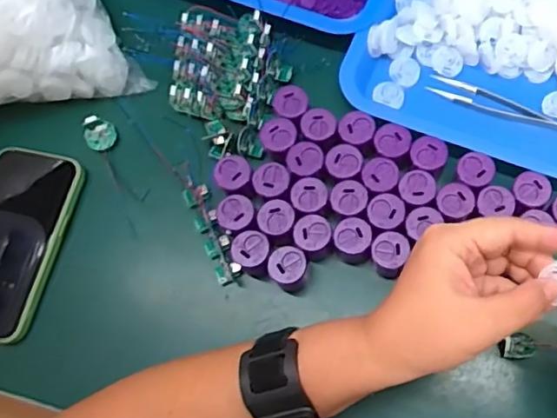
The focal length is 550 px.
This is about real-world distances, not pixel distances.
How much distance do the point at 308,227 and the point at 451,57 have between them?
19.7cm

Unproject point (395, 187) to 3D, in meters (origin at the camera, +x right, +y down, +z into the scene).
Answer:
(0.091, -0.016, 0.412)

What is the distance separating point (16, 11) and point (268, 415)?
1.132ft

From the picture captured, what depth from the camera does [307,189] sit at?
0.426 m

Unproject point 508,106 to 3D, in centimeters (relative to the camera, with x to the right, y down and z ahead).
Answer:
(19.3, -8.6, 44.1)

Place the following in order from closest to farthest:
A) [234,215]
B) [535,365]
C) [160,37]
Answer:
[535,365] → [234,215] → [160,37]

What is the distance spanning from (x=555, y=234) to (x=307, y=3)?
0.317 metres

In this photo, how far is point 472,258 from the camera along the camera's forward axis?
287 mm

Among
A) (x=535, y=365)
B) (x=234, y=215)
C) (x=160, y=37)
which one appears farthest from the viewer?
(x=160, y=37)

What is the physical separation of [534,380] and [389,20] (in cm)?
31.2

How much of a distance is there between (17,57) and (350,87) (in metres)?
0.254

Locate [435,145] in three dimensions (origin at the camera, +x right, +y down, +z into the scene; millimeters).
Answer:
(123, -49, 418)

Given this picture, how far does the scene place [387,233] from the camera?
40.1 cm

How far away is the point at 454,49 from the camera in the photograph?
467 mm

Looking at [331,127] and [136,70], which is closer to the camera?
[331,127]

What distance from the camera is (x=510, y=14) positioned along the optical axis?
45.1 cm

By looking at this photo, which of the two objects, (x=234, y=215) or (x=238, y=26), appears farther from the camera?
(x=238, y=26)

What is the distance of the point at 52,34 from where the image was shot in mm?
473

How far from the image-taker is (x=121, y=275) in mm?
477

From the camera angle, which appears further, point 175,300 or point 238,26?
point 238,26

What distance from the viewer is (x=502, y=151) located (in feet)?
1.345

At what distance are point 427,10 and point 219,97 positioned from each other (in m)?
0.193

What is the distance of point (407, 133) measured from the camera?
0.426m
